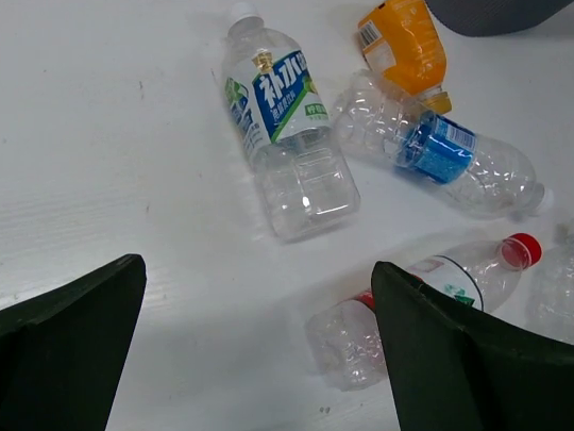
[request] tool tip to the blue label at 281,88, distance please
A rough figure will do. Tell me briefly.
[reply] 20 centimetres.
